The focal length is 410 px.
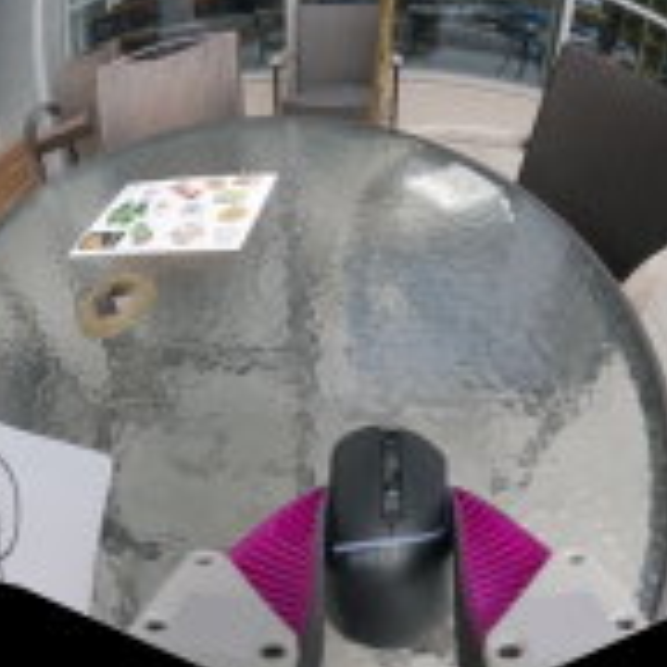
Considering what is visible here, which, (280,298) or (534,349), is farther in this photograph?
(280,298)

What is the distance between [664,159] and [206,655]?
1055 millimetres

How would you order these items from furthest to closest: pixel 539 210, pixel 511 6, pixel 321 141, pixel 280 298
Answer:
pixel 511 6
pixel 321 141
pixel 539 210
pixel 280 298

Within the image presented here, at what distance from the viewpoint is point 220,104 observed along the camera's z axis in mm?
1137

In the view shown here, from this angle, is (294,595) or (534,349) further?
(534,349)

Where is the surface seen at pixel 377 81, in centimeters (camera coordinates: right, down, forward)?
(9.6, -65.7, 90.3)

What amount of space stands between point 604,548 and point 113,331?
0.375m

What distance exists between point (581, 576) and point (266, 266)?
31.4 cm

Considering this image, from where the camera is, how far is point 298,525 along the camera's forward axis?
0.120 m

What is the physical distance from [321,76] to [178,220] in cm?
209.1

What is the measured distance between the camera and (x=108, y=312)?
0.305m

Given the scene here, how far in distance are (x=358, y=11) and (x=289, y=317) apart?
2263 mm

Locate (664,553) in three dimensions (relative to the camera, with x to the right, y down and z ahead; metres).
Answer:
(0.194, 0.135, 0.151)

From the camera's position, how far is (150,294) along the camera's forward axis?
32.1 cm

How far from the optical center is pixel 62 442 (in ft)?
0.743

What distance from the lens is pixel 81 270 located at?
0.353 meters

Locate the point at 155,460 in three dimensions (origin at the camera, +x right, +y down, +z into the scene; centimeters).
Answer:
(-11.1, 7.6, 22.2)

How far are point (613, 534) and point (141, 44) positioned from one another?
3.546m

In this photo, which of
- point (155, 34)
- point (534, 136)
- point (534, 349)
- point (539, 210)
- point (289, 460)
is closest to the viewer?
point (289, 460)

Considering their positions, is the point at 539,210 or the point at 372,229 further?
the point at 539,210

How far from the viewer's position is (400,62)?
1.577 meters

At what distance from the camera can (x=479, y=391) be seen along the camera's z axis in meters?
0.249

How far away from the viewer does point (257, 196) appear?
0.421 metres
